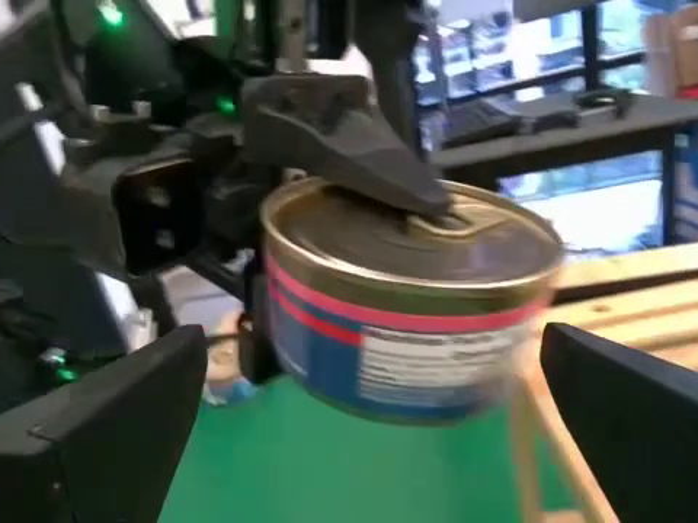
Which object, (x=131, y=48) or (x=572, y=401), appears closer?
(x=572, y=401)

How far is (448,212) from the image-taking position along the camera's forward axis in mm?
151

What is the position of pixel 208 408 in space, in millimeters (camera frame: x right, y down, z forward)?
(-169, 178, 562)

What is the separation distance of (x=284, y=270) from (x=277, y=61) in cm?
8.9

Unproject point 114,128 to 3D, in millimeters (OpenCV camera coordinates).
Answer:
(-103, -58, 204)

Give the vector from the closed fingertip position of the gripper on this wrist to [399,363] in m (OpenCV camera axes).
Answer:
(0.006, 0.007, 0.014)

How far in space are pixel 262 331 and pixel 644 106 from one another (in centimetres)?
114.6

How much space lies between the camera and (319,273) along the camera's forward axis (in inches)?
4.75

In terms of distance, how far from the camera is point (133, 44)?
204 millimetres

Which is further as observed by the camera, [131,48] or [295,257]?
[131,48]

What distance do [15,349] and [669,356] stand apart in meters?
0.821

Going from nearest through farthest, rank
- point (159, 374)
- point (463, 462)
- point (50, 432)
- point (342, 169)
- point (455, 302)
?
point (50, 432), point (159, 374), point (455, 302), point (342, 169), point (463, 462)

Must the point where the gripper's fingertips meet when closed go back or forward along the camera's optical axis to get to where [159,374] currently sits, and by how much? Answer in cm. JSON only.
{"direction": "back", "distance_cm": 2.7}

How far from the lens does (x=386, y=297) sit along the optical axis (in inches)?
4.60

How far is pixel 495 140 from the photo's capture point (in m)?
1.111

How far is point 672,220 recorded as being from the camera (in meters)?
2.345

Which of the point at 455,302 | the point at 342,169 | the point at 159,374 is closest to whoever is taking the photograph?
the point at 159,374

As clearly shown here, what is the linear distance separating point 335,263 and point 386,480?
13.36 inches

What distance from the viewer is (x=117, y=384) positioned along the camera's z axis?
0.241ft

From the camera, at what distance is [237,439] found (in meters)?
0.498

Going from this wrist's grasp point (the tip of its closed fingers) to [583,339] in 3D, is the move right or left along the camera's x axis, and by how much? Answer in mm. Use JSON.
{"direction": "right", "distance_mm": 40}

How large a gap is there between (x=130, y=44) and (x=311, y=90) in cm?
10.0

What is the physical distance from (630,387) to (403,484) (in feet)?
1.172

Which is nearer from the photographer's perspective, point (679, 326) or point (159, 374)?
point (159, 374)

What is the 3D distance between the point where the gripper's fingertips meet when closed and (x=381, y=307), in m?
0.012

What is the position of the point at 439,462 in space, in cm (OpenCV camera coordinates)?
(7.8, 17.4, 40.8)

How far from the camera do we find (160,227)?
0.588ft
